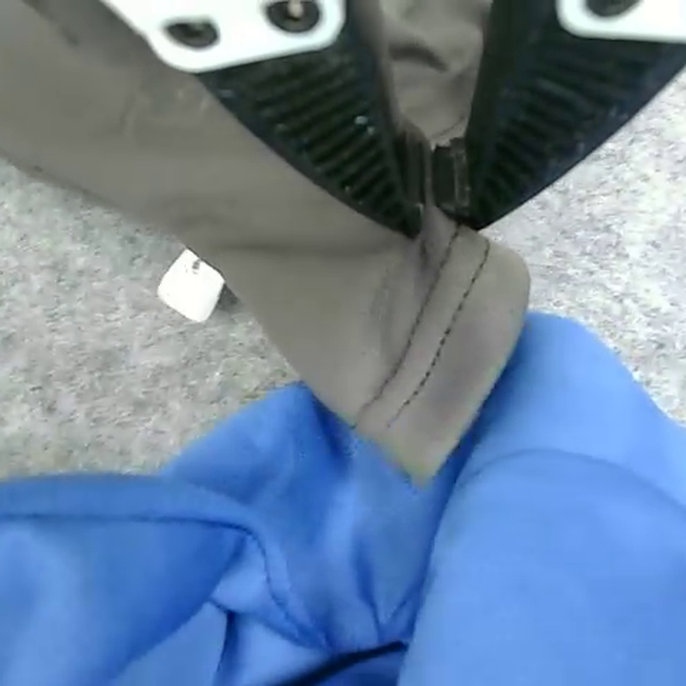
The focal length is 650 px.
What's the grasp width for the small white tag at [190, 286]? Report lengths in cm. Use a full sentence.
The small white tag at [190, 286] is approximately 1.6 centimetres in width.

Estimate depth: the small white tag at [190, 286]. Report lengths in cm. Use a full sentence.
The camera is separated from the small white tag at [190, 286] by 17.0 centimetres.

